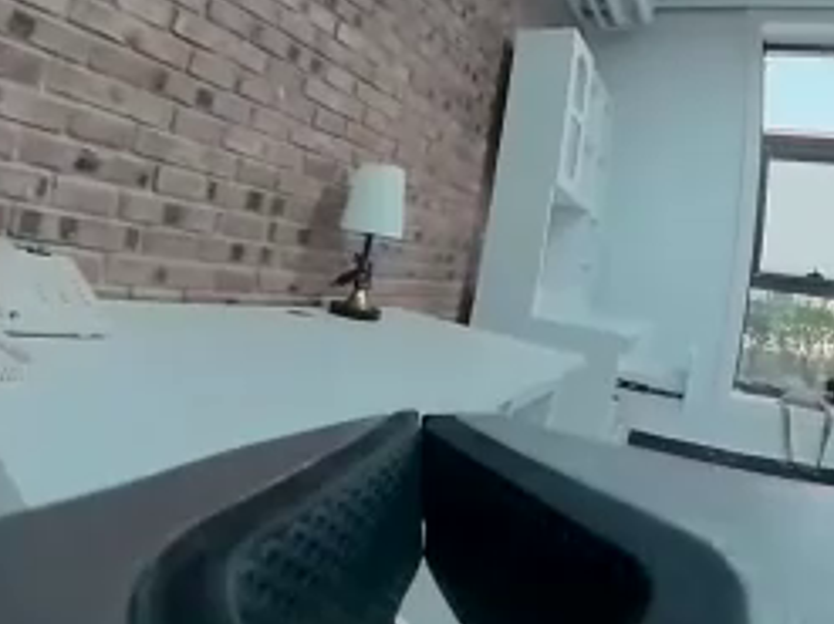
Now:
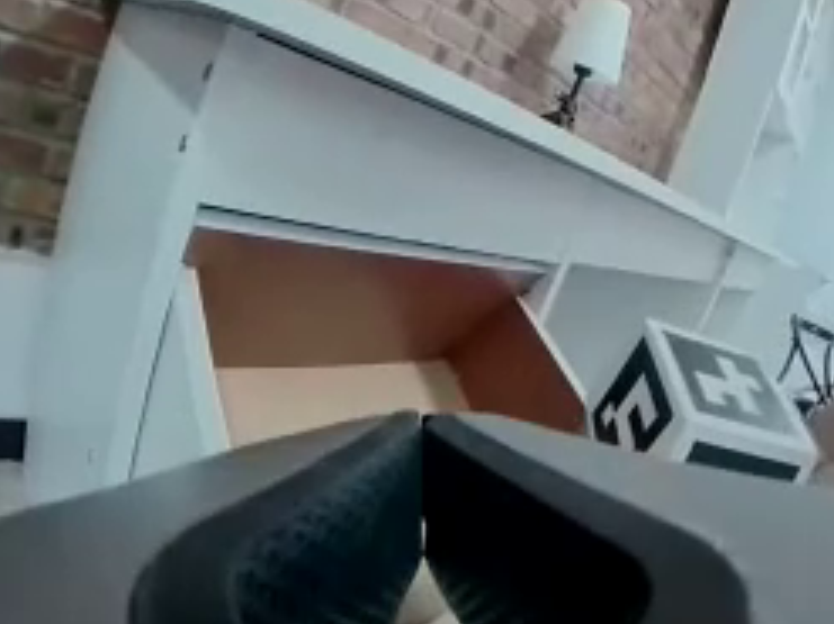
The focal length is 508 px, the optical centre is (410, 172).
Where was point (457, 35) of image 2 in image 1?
[250, 230]
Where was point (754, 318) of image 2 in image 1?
[572, 399]
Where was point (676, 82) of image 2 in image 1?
[469, 192]
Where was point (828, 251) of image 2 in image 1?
[643, 293]
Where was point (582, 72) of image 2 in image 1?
[370, 236]
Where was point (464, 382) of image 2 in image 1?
hidden
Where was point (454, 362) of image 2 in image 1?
hidden
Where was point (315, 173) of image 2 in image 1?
hidden
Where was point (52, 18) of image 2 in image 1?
out of view
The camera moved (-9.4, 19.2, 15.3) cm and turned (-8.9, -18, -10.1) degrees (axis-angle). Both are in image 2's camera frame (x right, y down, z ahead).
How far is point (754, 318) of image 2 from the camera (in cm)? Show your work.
Same point in image 1: (572, 399)
Lens distortion: too large to triangulate
Depth by eye ≈ 132.5 cm
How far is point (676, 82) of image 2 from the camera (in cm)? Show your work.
Same point in image 1: (469, 192)
Lens distortion: too large to triangulate
Depth by eye ≈ 162.7 cm
